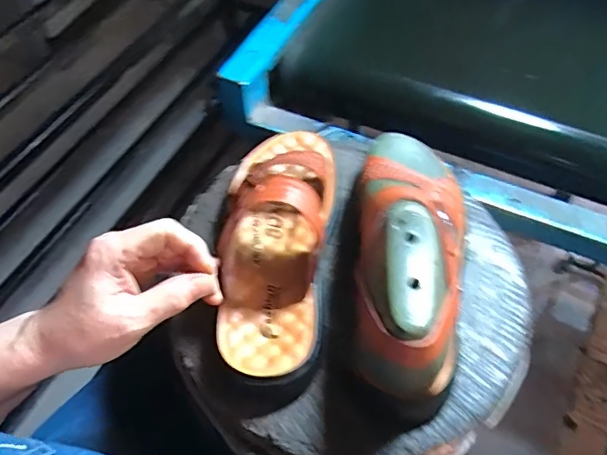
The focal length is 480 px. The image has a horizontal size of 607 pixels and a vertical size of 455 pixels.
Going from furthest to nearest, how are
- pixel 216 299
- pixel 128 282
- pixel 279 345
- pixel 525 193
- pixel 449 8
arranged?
pixel 449 8 → pixel 525 193 → pixel 279 345 → pixel 216 299 → pixel 128 282

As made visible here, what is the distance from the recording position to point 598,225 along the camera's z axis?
57.2 centimetres

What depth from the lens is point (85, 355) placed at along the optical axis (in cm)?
31.1

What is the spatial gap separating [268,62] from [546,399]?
2.717ft

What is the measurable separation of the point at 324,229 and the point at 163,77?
1.089 metres

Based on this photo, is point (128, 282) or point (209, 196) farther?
point (209, 196)

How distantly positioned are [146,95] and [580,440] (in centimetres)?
130.8

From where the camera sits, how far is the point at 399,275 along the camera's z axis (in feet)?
1.121

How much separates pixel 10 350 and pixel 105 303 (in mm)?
71

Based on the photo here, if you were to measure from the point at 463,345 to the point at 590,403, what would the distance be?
28.47 inches

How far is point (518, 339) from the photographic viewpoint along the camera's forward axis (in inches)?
16.94

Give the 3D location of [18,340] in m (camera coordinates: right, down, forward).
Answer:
(-0.185, 0.074, 0.314)

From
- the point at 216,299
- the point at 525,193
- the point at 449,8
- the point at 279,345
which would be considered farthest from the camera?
the point at 449,8

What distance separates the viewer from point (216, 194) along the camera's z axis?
0.529 metres

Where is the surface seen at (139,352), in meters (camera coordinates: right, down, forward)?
(-0.179, 0.137, 0.527)

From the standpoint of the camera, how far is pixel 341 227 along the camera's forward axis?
0.517m

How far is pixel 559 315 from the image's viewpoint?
4.064ft

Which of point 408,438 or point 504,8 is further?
point 504,8

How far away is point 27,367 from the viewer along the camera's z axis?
1.020 feet

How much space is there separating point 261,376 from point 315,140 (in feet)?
0.877

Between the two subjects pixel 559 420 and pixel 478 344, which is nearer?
pixel 478 344

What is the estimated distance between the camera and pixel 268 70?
650mm

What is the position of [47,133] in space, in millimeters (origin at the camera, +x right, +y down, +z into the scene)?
(-345, -127, 652)
